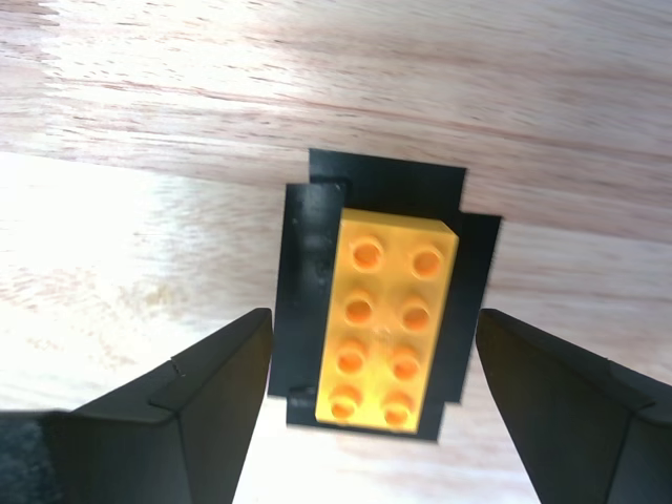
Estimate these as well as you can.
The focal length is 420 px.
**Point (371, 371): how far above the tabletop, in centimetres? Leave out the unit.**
2.2

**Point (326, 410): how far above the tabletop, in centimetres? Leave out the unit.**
2.3

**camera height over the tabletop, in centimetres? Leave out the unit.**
13.3

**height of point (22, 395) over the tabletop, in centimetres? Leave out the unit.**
0.0

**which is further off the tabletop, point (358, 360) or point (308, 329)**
point (358, 360)

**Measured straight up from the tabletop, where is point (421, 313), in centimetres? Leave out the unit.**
2.1

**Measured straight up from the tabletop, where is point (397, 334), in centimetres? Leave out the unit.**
2.2

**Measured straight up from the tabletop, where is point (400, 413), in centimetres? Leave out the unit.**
2.3

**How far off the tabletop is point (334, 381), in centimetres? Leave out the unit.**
2.2

